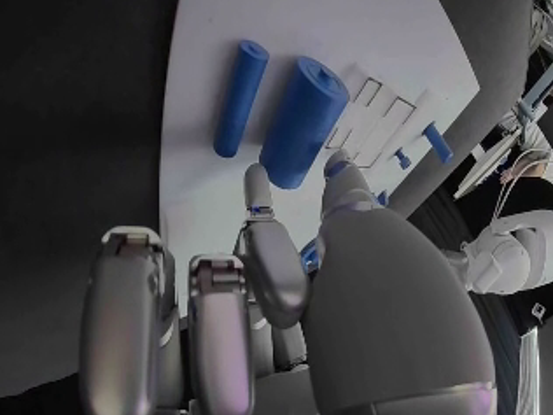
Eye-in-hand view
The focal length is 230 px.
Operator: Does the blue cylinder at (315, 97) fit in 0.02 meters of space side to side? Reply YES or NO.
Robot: NO
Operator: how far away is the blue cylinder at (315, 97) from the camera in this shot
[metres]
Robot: approx. 0.106 meters
